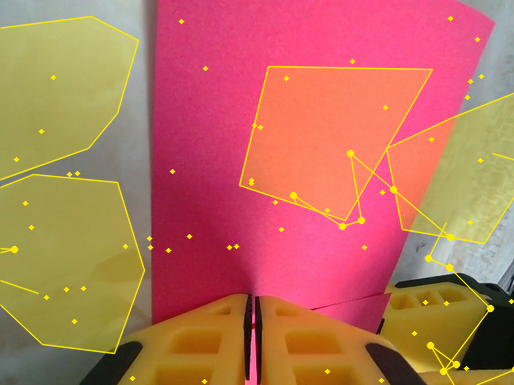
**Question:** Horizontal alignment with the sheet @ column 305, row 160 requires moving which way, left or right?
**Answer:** Horizontally, the sheet @ column 305, row 160 is offset from the gripper to the right.

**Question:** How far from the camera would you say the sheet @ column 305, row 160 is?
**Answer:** The distance from the camera to the sheet @ column 305, row 160 comes out to 89 millimetres.

